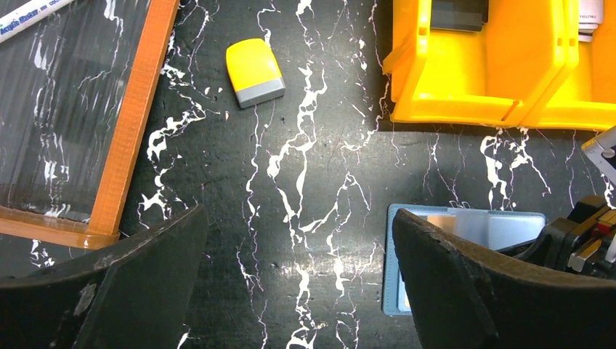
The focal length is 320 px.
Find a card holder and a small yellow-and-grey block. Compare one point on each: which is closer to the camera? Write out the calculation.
Card holder: pixel (501, 225), depth ≈ 30.6 cm
Small yellow-and-grey block: pixel (254, 71), depth ≈ 26.9 cm
Compare the depths: 26.9 < 30.6
Answer: small yellow-and-grey block
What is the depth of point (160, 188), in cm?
27.8
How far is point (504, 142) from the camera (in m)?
0.318
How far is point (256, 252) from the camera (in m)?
0.285
